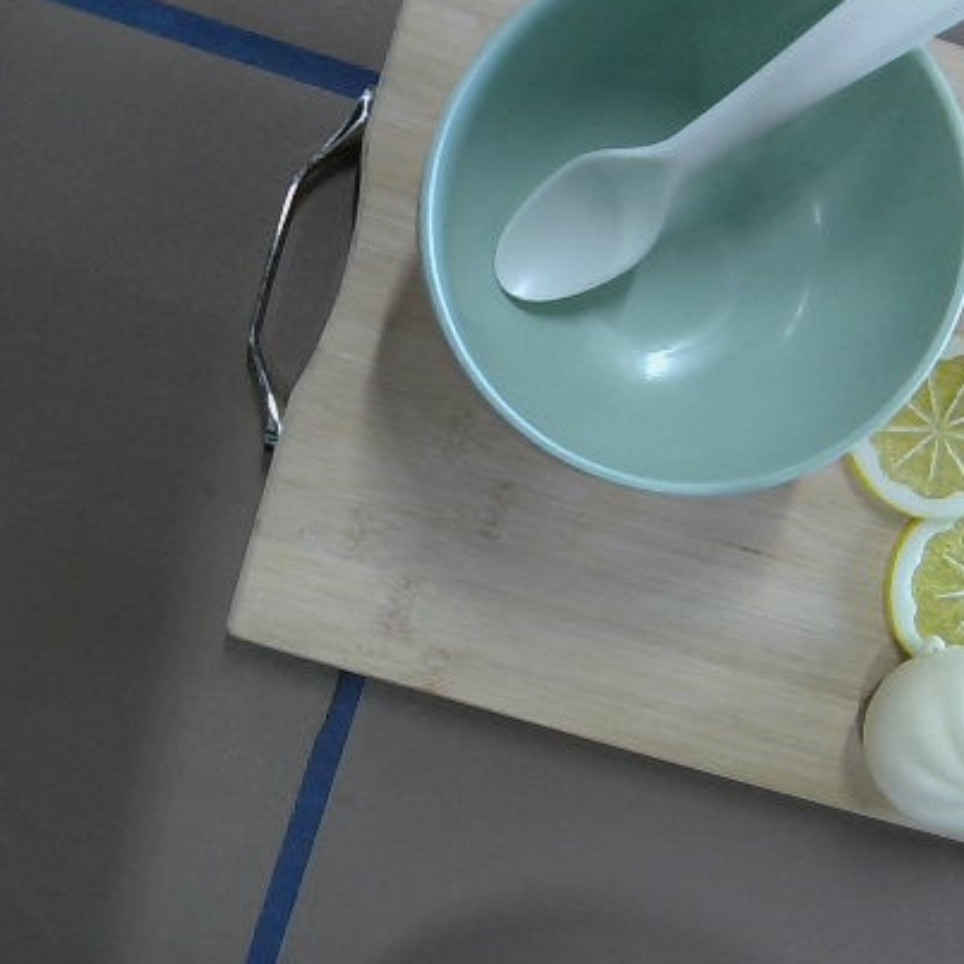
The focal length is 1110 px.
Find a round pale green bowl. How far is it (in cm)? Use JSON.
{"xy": [751, 339], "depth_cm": 32.0}
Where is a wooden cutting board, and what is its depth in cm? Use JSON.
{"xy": [418, 574], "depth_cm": 35.0}
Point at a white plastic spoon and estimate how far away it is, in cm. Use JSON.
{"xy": [583, 231], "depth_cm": 31.1}
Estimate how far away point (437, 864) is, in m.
0.37
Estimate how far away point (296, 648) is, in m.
0.35
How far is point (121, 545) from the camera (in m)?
0.35
